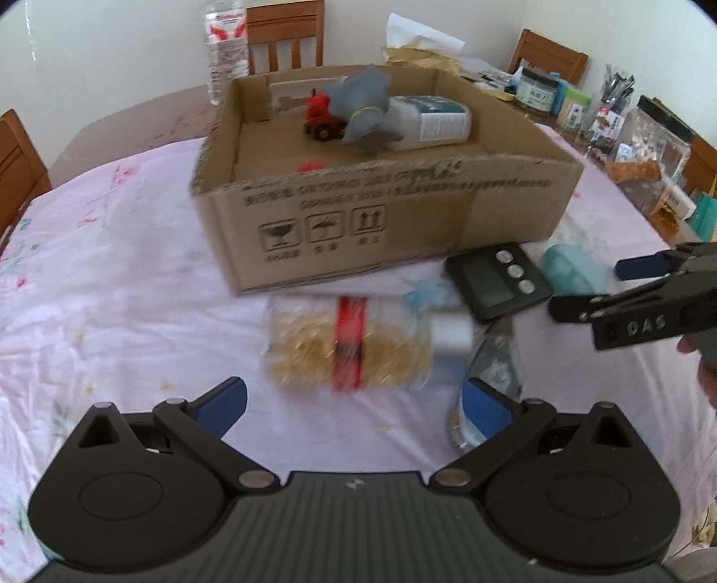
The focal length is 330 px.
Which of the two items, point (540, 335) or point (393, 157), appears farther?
point (393, 157)

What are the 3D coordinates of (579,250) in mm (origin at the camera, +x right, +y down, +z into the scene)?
(170, -39, 209)

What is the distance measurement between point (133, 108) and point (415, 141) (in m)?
0.55

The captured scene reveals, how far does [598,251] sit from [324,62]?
1.22 m

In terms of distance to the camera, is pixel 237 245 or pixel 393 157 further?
pixel 393 157

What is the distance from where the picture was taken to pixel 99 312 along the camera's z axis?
178 millimetres

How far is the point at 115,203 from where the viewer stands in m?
0.25

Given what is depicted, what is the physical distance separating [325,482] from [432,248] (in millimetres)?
174

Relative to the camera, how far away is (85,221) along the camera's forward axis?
9.30 inches

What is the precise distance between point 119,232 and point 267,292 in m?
0.16

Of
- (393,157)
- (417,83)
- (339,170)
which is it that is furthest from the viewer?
(417,83)

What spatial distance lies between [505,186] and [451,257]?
5.9 centimetres

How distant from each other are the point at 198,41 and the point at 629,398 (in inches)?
53.92

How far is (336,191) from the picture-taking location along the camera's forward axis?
0.508 ft

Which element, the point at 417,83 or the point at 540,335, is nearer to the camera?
the point at 540,335

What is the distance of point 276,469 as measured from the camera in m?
0.14

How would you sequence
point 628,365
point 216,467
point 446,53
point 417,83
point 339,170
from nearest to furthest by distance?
1. point 216,467
2. point 339,170
3. point 628,365
4. point 417,83
5. point 446,53

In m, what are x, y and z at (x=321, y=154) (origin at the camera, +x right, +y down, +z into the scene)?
(-0.029, -0.128, 0.271)

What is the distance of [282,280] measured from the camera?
194mm

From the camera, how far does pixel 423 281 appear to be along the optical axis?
21.0 centimetres

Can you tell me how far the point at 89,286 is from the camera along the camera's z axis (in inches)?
7.48

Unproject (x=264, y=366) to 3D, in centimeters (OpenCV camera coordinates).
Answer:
(-4.8, 3.4, 17.0)

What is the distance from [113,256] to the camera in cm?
20.8
